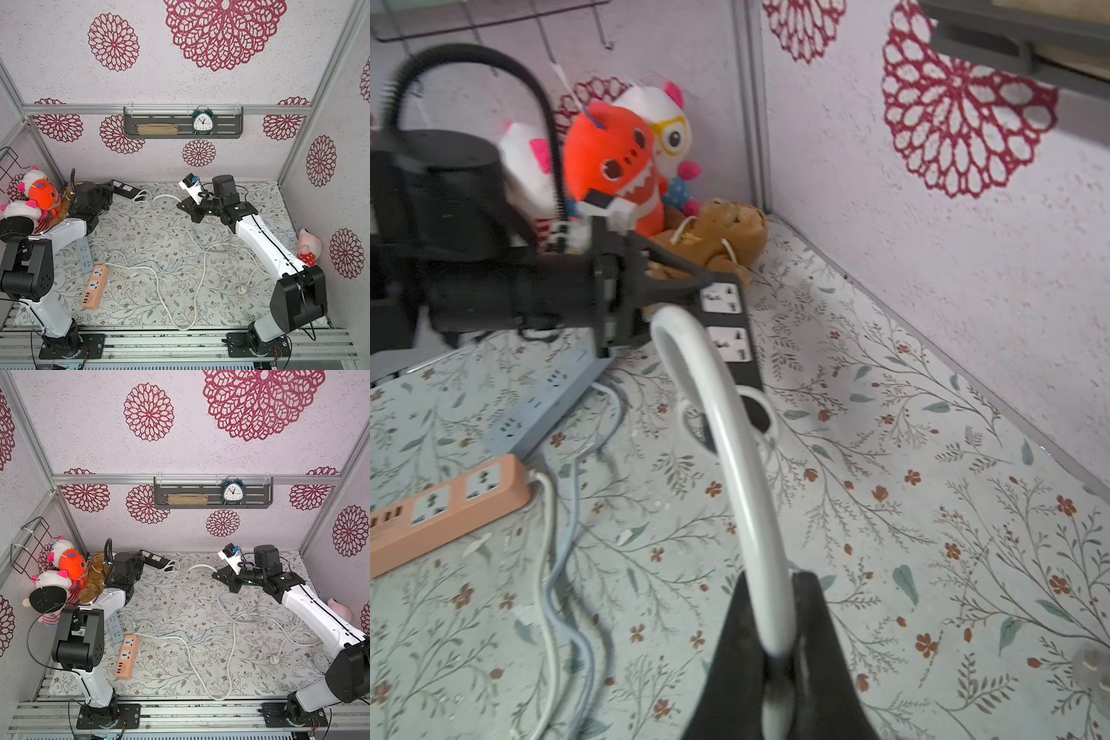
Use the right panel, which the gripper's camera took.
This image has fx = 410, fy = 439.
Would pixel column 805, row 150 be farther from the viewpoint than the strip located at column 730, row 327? Yes
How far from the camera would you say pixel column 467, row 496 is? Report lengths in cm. 45.6 centimeters.
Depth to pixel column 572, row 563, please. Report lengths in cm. Around 43.1 centimeters.
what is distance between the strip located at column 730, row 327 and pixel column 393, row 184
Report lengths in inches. The distance is about 8.7 inches.
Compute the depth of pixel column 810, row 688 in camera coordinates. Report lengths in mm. It's roughly 63 millimeters from the lens.
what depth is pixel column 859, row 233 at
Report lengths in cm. Close to 61.8 centimeters.
